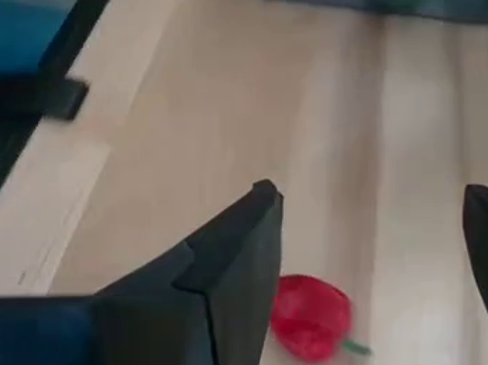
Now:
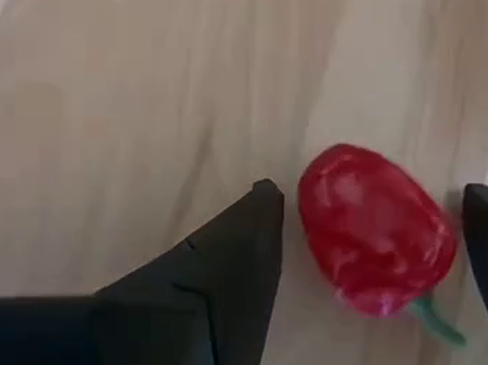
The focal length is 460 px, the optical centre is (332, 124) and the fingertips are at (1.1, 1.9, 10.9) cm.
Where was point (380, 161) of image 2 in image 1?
[316, 281]
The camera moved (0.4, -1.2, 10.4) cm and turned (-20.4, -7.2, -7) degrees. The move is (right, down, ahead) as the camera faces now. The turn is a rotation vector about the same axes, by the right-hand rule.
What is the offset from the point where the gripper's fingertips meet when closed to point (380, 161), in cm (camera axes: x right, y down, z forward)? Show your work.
Same point in image 1: (316, 281)
Lens distortion: too large to triangulate
Depth by eye: about 9.2 cm
Right of the camera = (x - centre x) * depth / focal length = (380 - 332) * 9.2 / 460 = 1.0 cm
Down from the camera = (y - centre y) * depth / focal length = (161 - 124) * 9.2 / 460 = 0.7 cm
From the fingertips = (right, down, depth) - fingertips = (1.0, 0.7, 9.2) - (1.1, 1.9, 10.9) = (-0.1, -1.2, -1.7) cm
Between the fingers? maybe
